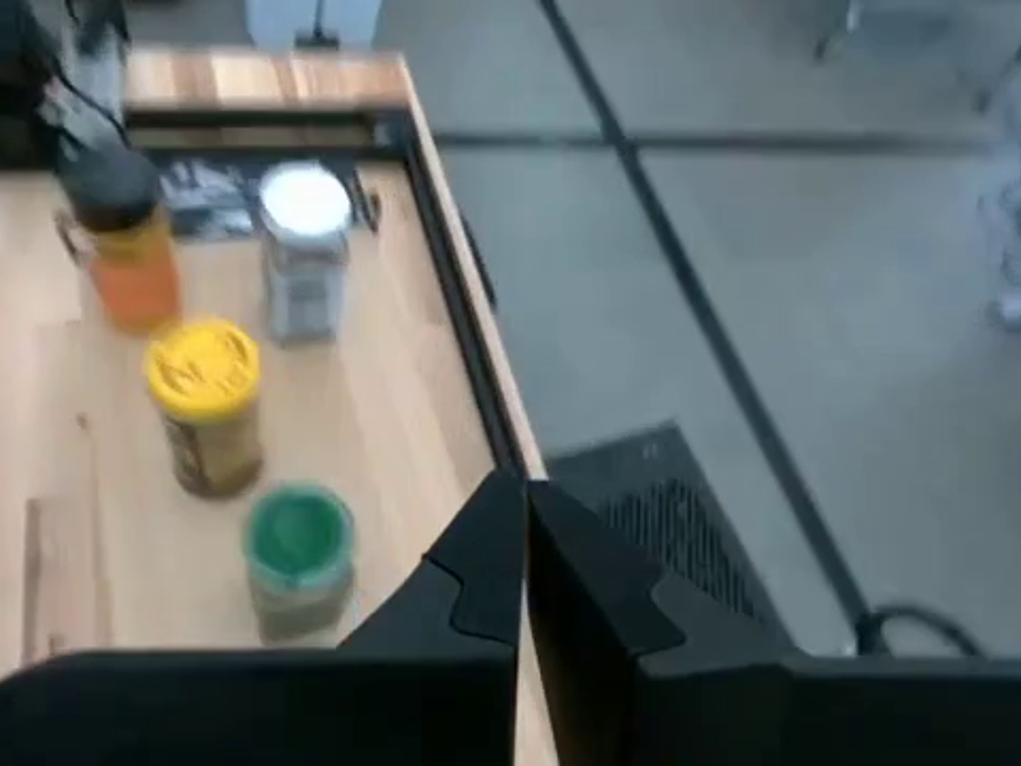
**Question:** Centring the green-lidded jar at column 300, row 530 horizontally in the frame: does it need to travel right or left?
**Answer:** right

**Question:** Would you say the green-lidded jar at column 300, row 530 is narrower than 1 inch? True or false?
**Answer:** False.

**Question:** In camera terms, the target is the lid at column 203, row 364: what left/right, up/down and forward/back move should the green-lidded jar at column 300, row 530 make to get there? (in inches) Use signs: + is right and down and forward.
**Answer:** [-1.9, -2.6, 1.0]

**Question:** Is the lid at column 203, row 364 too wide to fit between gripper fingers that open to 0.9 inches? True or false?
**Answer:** True.

